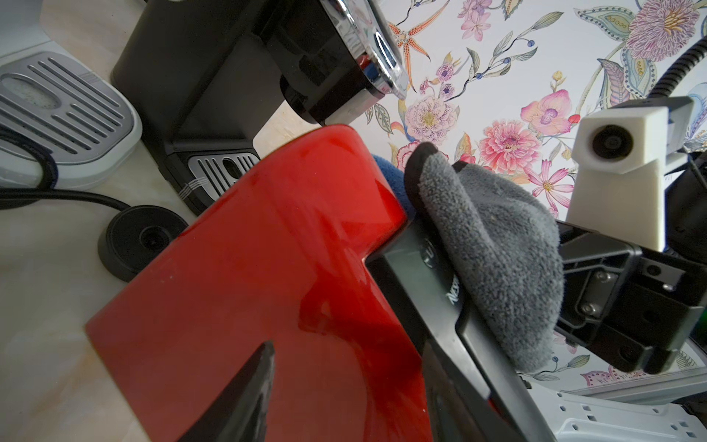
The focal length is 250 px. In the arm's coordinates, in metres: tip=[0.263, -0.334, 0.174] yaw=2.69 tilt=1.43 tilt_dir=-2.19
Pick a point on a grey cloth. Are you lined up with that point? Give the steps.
Grey cloth: pixel (497, 229)
Where the gripper would land if lowered vertically: (298, 376)
Gap right in the image ≈ 0.032 m
Gap up in the image ≈ 0.048 m
Image right, in the arm's axes = (cos(yaw), sin(yaw)) = (cos(2.69), sin(2.69)) = (-0.900, 0.436)
Image up, in the arm's axes = (-sin(yaw), cos(yaw)) = (-0.436, -0.900)
Move = gap right · image right + gap up · image up = 0.032 · (-0.900, 0.436) + 0.048 · (-0.436, -0.900) = (-0.050, -0.029) m
Target = tip + move = (0.263, -0.334) + (-0.050, -0.029) = (0.213, -0.363) m
Distance to move = √((-0.050)² + (-0.029)²) = 0.058 m
Lined up (within 0.02 m)? 0.058 ≥ 0.02, so no
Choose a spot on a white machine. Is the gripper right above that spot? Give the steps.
White machine: pixel (60, 105)
Where the gripper would land if lowered vertically: (298, 376)
Gap right in the image ≈ -0.174 m
Gap up in the image ≈ 0.150 m
Image right, in the arm's axes = (cos(yaw), sin(yaw)) = (cos(2.69), sin(2.69)) = (-0.900, 0.436)
Image up, in the arm's axes = (-sin(yaw), cos(yaw)) = (-0.436, -0.900)
Move = gap right · image right + gap up · image up = -0.174 · (-0.900, 0.436) + 0.150 · (-0.436, -0.900) = (0.091, -0.211) m
Target = tip + move = (0.263, -0.334) + (0.091, -0.211) = (0.354, -0.545) m
Distance to move = √(0.091² + (-0.211)²) = 0.230 m
Lined up (within 0.02 m)? 0.230 ≥ 0.02, so no
